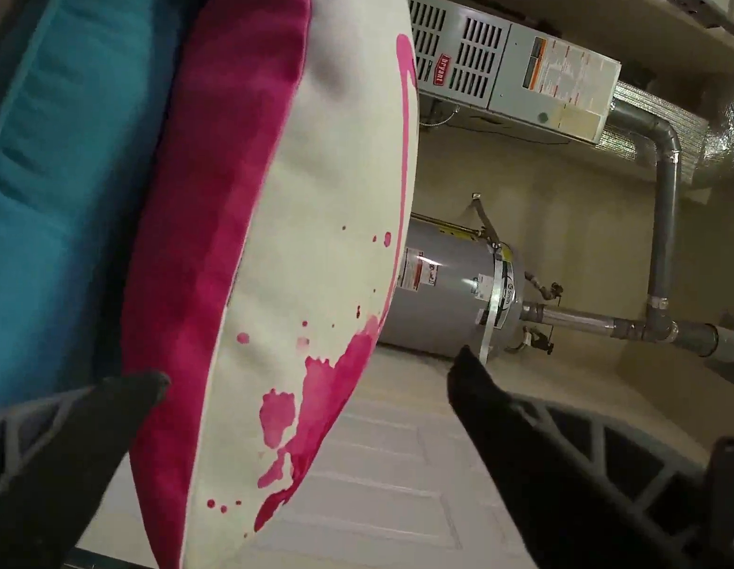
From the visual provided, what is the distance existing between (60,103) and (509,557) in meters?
1.440

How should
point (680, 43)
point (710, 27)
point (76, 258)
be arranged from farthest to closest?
point (680, 43) → point (710, 27) → point (76, 258)

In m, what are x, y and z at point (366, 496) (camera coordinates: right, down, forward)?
(0.006, 0.612, 1.316)

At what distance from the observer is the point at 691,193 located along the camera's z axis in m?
2.490

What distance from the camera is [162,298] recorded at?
17.7 centimetres

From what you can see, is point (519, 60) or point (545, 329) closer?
point (519, 60)

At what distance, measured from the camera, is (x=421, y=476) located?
1490 mm

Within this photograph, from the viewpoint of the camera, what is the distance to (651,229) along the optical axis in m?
2.720

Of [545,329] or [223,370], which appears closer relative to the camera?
[223,370]

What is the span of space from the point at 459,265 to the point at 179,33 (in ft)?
6.413

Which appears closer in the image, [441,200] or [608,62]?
[608,62]

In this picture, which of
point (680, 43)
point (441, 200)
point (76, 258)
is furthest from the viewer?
point (441, 200)

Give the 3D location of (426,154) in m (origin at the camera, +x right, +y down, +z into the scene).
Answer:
(0.327, -0.696, 2.444)

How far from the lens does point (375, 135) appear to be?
0.726 ft

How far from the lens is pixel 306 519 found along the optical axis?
3.775 ft

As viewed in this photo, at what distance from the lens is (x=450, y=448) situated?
170.8 centimetres

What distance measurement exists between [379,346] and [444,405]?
474 millimetres

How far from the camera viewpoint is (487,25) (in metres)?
1.624

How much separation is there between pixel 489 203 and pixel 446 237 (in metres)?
0.555

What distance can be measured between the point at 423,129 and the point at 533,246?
92.4 centimetres

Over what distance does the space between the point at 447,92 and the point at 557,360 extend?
72.65 inches

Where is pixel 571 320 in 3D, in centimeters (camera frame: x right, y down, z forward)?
(103.9, 18.3, 237.8)

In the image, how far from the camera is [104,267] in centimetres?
21.1
